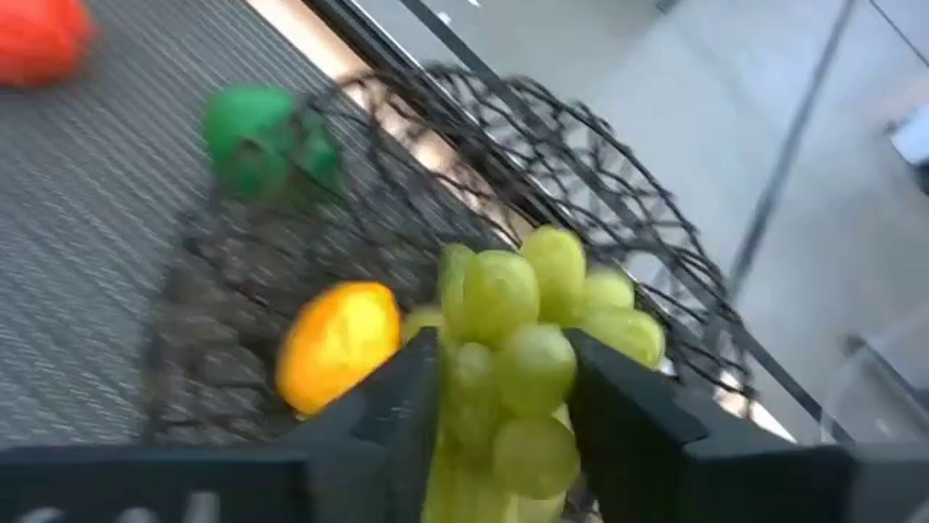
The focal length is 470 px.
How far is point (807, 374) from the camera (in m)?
1.724
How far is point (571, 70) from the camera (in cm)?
177.6
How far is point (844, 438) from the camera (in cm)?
168.7
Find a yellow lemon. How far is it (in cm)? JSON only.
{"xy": [337, 345], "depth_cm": 23.6}
